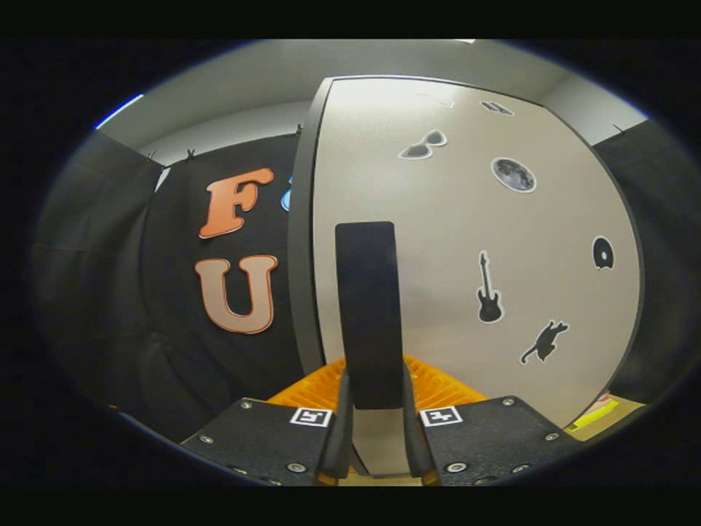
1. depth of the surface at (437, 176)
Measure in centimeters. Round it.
Approximately 18 cm
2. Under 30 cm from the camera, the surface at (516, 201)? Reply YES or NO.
YES
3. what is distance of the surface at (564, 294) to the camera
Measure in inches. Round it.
Approximately 6 in
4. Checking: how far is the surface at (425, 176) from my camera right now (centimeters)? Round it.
Approximately 18 cm
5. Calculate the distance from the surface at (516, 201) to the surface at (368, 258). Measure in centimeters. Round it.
Approximately 16 cm
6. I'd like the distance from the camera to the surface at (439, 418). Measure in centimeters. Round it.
Approximately 6 cm
